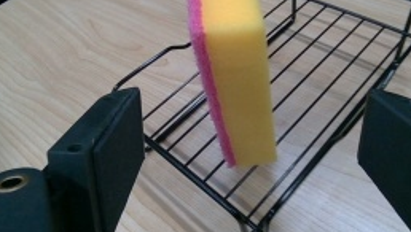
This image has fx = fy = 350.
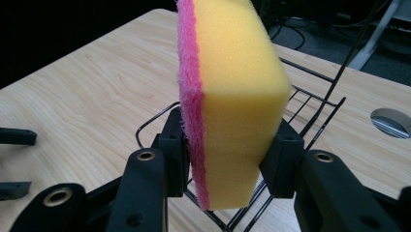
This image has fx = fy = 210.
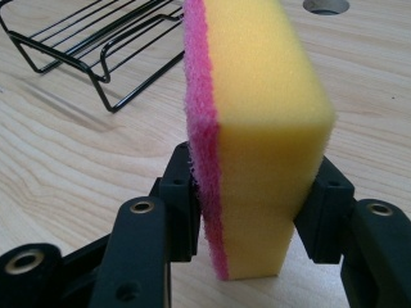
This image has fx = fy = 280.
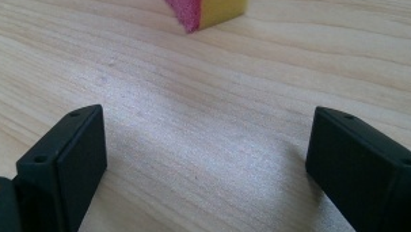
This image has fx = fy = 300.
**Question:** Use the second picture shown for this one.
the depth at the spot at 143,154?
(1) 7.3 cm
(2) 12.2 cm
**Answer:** 1

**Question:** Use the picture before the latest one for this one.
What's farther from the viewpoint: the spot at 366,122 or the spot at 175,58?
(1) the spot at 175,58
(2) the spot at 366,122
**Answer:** 1

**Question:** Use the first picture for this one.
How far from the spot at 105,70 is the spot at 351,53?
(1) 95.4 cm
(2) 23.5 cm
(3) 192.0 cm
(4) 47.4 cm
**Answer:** 2

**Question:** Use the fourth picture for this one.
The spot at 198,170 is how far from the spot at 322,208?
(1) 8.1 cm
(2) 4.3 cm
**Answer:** 2

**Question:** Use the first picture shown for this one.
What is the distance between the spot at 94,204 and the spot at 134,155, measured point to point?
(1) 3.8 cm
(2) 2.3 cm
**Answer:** 2

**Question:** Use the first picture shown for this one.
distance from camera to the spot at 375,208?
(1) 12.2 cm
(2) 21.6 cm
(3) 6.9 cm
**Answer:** 2

